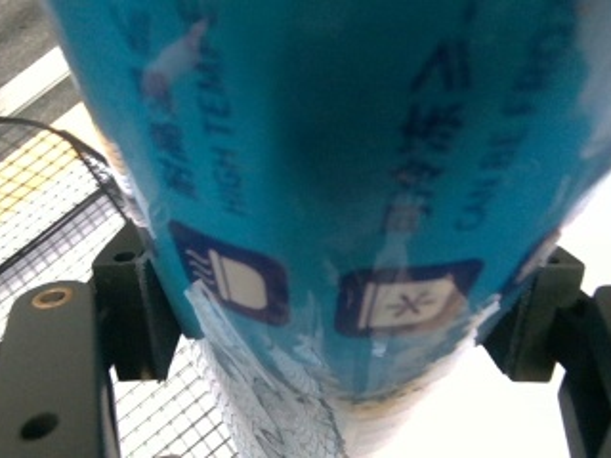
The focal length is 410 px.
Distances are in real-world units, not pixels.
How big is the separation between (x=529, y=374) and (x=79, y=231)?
1.181ft

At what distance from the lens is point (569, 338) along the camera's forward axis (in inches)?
2.97

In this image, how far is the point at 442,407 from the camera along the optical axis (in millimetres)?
331

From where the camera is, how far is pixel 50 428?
5.1 cm

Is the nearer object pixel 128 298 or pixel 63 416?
pixel 63 416

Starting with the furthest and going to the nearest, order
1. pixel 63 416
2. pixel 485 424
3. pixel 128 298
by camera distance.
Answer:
pixel 485 424 > pixel 128 298 > pixel 63 416

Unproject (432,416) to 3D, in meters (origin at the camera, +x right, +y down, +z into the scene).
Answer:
(0.100, 0.149, 0.330)

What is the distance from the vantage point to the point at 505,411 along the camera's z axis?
33.0 cm

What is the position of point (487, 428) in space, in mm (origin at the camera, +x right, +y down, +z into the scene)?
(143, 157, 328)

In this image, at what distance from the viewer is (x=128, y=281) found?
73 millimetres

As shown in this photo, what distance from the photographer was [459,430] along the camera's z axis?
329 mm

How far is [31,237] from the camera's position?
352 mm

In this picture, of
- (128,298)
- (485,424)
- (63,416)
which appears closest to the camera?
(63,416)

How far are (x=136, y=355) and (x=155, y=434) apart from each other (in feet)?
0.933

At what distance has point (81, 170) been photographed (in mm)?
360

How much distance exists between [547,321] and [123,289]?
3.13 inches

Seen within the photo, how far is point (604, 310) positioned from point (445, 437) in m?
0.306

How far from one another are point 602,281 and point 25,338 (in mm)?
406

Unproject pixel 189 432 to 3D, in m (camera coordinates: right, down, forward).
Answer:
(-0.090, 0.158, 0.318)

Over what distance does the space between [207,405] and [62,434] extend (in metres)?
0.302

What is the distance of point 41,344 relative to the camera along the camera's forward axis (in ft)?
0.197

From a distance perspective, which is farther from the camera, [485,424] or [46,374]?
[485,424]
